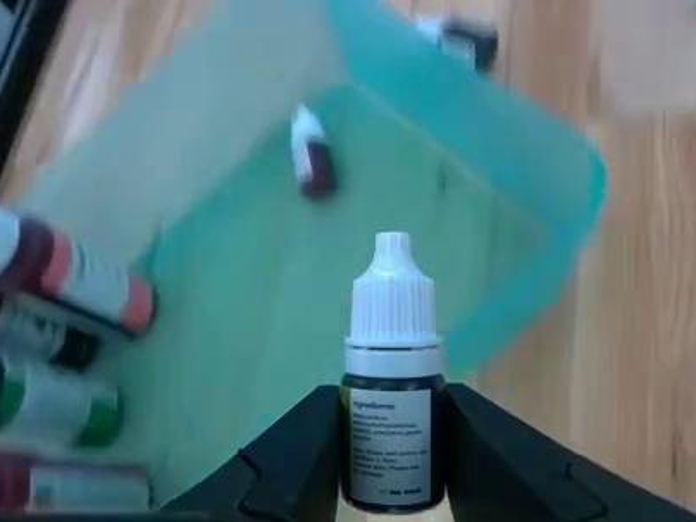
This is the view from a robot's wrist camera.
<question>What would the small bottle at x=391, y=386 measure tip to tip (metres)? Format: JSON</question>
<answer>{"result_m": 0.047}</answer>
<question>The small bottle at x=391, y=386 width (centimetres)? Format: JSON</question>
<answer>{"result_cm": 1.6}</answer>
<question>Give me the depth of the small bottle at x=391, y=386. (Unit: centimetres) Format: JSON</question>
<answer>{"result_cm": 9.2}</answer>
